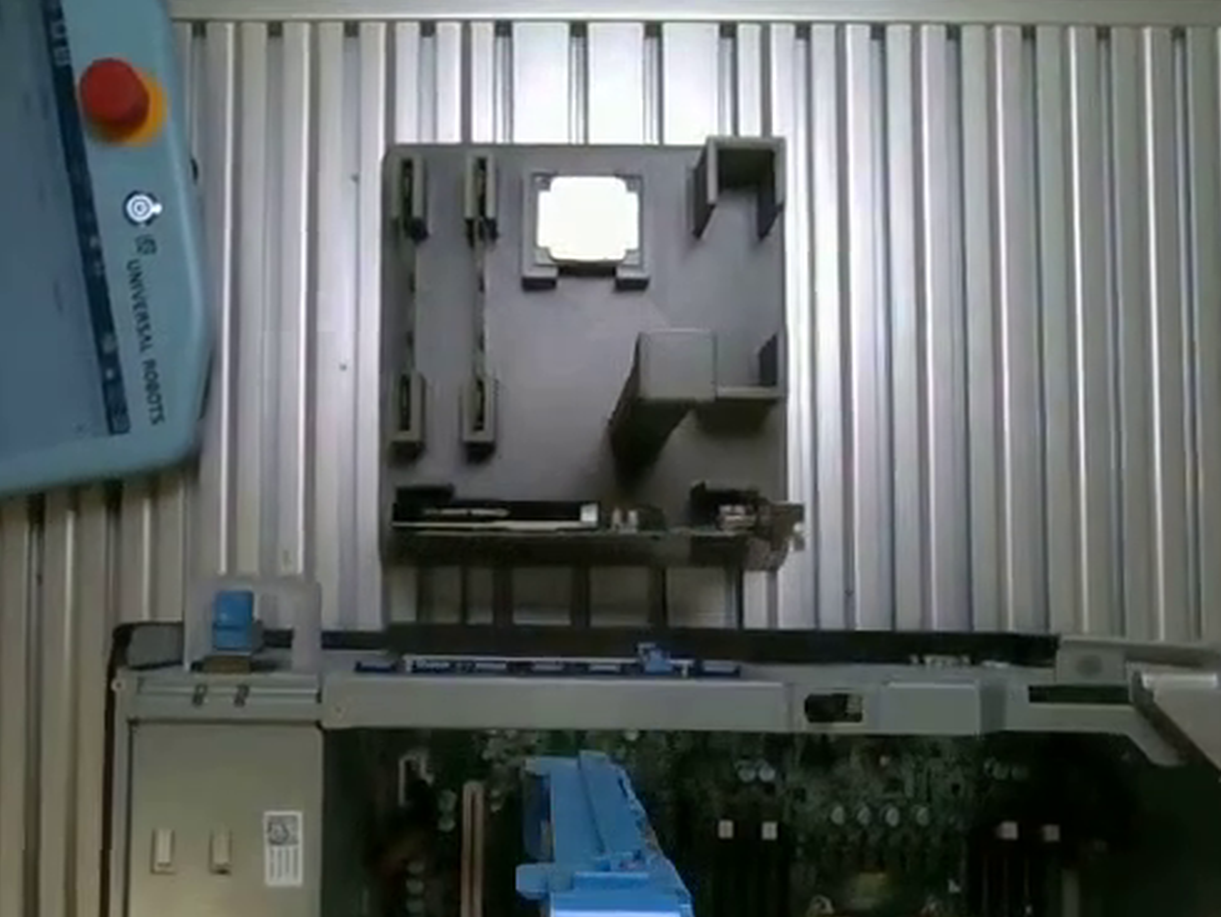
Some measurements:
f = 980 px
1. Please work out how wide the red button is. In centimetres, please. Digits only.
3.1
